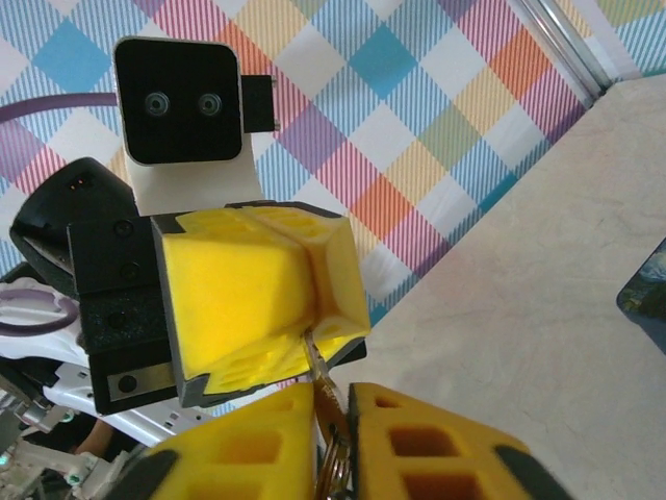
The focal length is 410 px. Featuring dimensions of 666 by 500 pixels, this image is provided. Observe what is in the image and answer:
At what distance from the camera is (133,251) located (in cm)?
13.9

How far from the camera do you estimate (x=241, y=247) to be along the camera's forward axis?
0.286 ft

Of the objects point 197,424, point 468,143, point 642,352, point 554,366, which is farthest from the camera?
point 468,143

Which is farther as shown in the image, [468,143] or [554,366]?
[468,143]

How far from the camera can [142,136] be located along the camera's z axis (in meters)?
0.144

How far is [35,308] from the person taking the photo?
33.9 centimetres

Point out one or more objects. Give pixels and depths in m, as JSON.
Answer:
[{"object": "key", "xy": [326, 381], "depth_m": 0.086}]

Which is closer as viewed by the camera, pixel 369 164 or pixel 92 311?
pixel 92 311

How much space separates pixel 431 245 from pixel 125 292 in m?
0.692

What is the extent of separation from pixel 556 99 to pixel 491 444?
0.841 meters

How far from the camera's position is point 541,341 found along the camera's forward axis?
0.419m

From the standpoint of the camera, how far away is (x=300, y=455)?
0.201ft

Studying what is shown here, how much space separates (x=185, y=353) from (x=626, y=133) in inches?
25.82

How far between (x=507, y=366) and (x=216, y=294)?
0.419 m

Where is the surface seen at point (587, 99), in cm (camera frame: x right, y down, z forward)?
(47.3, -27.7, 73.9)

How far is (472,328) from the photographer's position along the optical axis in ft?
1.688

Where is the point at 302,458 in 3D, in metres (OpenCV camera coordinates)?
(-0.004, 0.031, 0.060)

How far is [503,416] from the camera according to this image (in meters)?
0.393
